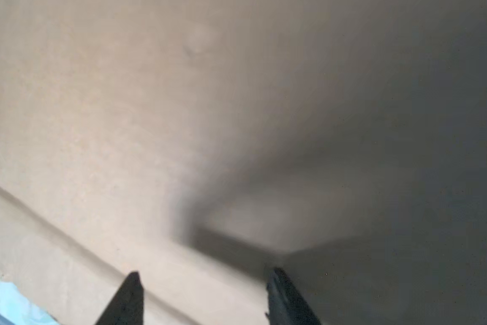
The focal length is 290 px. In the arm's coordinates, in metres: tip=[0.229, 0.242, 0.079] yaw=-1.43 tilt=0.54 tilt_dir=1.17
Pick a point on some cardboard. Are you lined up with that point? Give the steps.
Cardboard: pixel (256, 63)
Spot straight below the gripper: (217, 259)
Offset right in the picture ≈ 0.014 m
Offset up in the picture ≈ 0.068 m
Picture right, in the arm's axes = (cos(yaw), sin(yaw)) = (cos(-1.43), sin(-1.43)) = (0.140, -0.990)
Picture up, in the arm's axes = (-sin(yaw), cos(yaw)) = (0.990, 0.140)
Move = offset right × picture right + offset up × picture up = 0.014 × (0.140, -0.990) + 0.068 × (0.990, 0.140) = (0.069, -0.004) m
Target = tip + move = (0.229, 0.242) + (0.069, -0.004) = (0.298, 0.238) m
Length of the move = √(0.069² + (-0.004)²) = 0.069 m
Lined up (within 0.02 m)? 0.069 ≥ 0.02, so no
